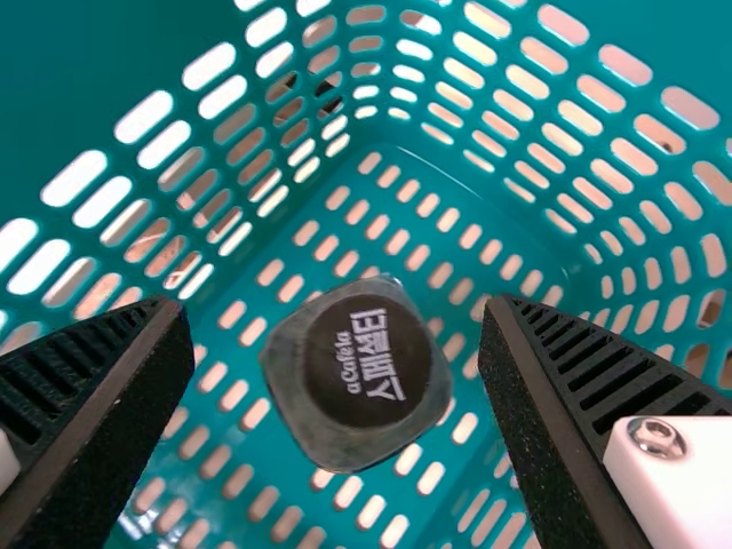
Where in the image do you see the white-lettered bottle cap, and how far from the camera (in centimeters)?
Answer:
<333, 383>, 12.4 centimetres
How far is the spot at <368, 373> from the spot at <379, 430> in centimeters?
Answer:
Approximately 1.6 centimetres.
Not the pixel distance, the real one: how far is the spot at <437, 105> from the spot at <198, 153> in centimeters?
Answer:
Approximately 15.7 centimetres.
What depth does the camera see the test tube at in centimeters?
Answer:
I can't see the test tube here.
